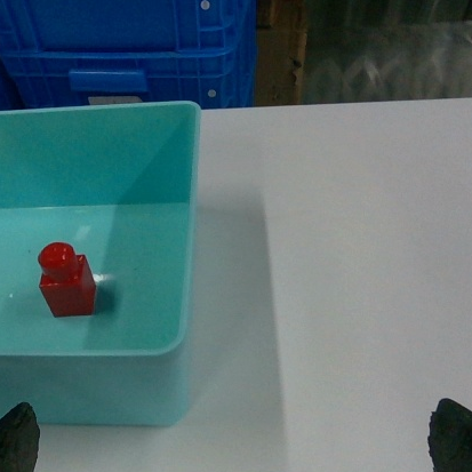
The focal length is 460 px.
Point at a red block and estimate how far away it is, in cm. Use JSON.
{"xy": [65, 282], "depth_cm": 33.0}
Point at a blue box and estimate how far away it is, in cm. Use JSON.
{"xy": [157, 381], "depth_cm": 23.7}
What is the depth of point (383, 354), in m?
0.316
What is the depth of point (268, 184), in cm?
44.1
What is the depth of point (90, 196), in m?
0.427
